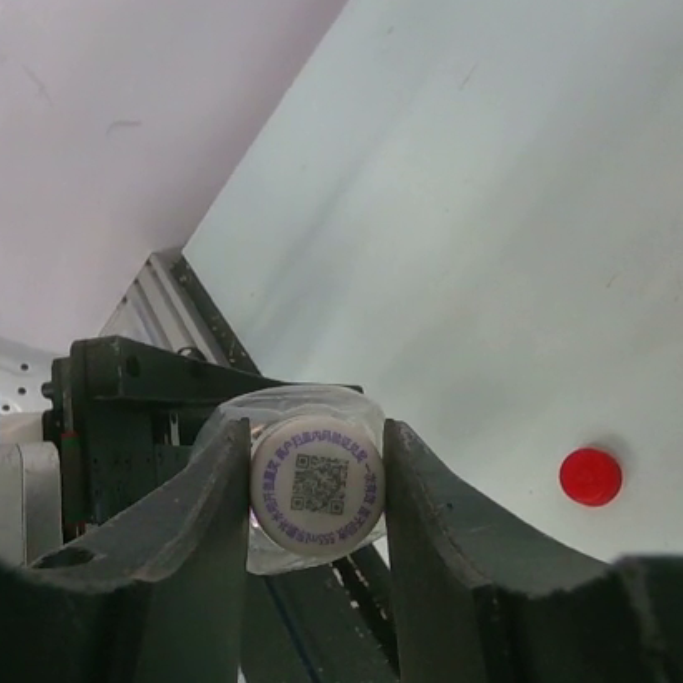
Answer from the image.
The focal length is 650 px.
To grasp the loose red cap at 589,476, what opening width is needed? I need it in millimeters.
33
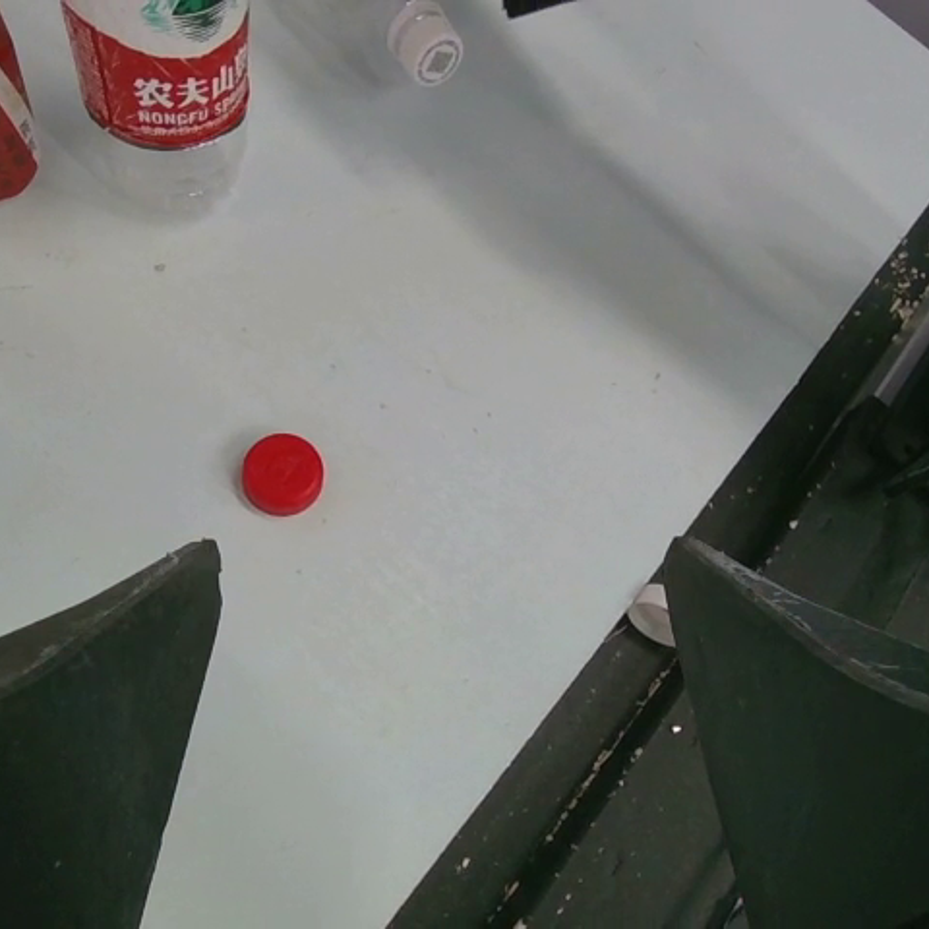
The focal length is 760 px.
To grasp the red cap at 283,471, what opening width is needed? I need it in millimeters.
33
